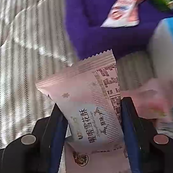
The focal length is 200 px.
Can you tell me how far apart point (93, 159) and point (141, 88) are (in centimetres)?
13.2

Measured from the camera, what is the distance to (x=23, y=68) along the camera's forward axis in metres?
0.214

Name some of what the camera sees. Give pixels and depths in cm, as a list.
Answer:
- purple cloth (117, 31): 19.7 cm
- pink snack packet (89, 112): 10.6 cm

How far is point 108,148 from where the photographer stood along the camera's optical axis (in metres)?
0.108

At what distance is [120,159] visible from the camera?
0.359 ft

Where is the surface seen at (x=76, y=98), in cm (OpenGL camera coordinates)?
(-0.6, -0.6, -10.8)

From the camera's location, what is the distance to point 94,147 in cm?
10.7

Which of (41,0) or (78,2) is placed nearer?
(78,2)

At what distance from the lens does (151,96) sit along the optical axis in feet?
0.666

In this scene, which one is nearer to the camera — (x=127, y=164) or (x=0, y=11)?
(x=127, y=164)

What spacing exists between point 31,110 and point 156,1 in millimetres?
216

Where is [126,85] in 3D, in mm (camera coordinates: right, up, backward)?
(46, 1, -221)

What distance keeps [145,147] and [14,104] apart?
0.518 feet

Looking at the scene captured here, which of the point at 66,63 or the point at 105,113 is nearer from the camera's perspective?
the point at 105,113

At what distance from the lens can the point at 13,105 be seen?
7.80 inches

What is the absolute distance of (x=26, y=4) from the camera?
0.802ft

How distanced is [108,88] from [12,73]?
0.137 m

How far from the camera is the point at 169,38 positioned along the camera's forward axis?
18.3 centimetres
